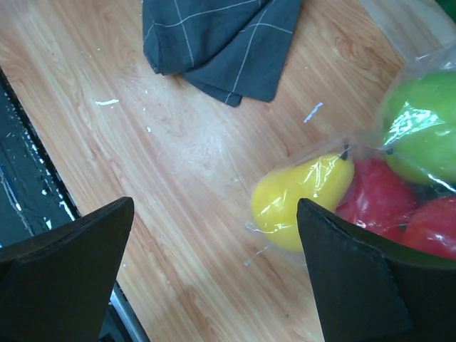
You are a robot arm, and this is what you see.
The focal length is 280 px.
Operator: Coming at the yellow pear from the side opposite the lime green fruit near column 418, row 110: is that the left or right in the camera image?
Robot: Left.
Operator: Which sits closer to the frame's right border: the lime green fruit near column 418, row 110 or the yellow pear?
Robot: The lime green fruit.
